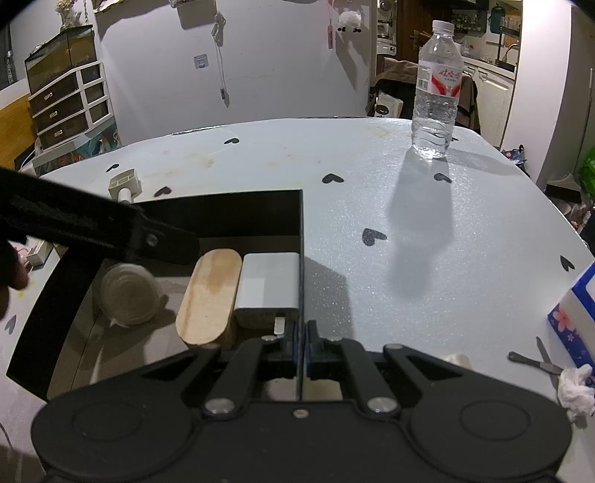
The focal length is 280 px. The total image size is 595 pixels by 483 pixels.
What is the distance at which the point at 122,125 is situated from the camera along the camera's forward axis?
96.5 centimetres

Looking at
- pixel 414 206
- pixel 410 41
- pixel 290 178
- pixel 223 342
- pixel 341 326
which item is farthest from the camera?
pixel 410 41

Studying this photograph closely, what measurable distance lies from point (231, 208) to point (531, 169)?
69.16 inches

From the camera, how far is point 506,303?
0.645 ft

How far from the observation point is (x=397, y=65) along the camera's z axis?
79.9 cm

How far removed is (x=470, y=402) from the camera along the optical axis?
1.93 inches

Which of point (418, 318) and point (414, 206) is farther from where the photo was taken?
point (414, 206)

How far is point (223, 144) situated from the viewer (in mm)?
447

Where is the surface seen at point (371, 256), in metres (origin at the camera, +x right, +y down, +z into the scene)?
(0.061, -0.001, 0.244)

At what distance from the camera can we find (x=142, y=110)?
93.8 centimetres

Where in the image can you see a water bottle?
(437,93)

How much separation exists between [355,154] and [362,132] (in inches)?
3.98

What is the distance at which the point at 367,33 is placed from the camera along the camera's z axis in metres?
0.763

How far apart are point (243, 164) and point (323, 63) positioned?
798 millimetres

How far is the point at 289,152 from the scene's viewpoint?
40.4 centimetres

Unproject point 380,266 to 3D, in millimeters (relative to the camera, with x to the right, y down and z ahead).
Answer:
(68, 8, 236)

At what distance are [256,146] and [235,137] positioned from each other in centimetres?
6.8

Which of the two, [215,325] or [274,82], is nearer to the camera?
[215,325]
